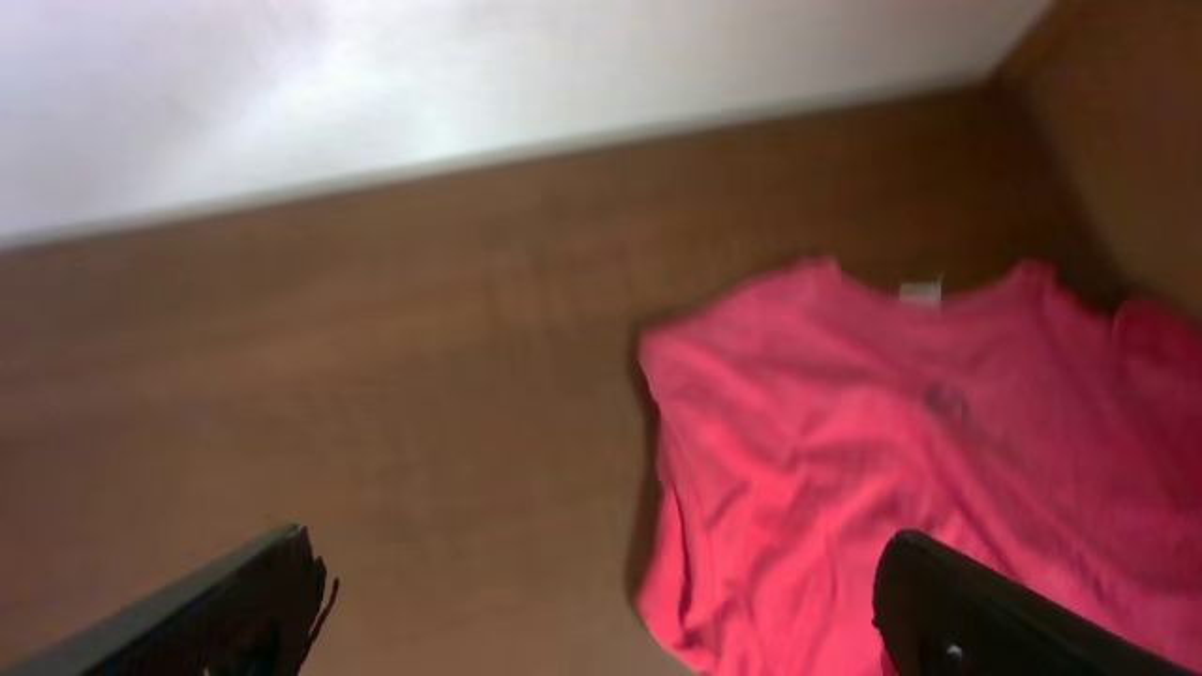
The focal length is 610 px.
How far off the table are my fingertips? 12.4 inches
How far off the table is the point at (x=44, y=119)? 3.9 inches
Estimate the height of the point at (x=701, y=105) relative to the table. 0.9 inches
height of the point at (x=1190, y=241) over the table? 1.7 inches
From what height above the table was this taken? 16.4 inches
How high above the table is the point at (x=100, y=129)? 3.4 inches
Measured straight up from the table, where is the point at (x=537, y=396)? 0.0 inches
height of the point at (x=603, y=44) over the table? 4.0 inches
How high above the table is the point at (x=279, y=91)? 3.8 inches
